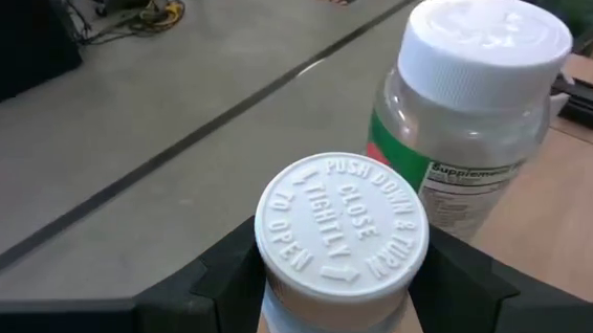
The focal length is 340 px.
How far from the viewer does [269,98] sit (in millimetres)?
1833

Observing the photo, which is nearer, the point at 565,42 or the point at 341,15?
the point at 565,42

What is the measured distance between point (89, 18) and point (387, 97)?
307.2 cm

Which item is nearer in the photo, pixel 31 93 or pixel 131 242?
pixel 131 242

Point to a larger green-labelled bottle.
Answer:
[470,117]

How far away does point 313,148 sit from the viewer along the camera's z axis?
1.57 metres

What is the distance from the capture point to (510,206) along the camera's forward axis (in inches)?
7.55

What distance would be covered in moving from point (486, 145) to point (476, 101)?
0.70 inches

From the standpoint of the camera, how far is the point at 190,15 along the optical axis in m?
2.52

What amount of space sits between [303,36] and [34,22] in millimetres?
1508

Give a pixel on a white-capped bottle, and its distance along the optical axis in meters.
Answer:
(342, 237), 0.074 meters

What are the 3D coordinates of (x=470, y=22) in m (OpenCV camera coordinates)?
(0.051, -0.042, 0.099)

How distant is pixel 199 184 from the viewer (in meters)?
1.46

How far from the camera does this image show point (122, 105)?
1.85m

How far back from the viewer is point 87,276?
1.20 m

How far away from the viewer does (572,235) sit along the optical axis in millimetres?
178

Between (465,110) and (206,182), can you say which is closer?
(465,110)

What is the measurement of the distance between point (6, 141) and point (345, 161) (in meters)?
2.16

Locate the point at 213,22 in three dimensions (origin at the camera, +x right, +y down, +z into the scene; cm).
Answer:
(-59.2, -102.4, 243.4)
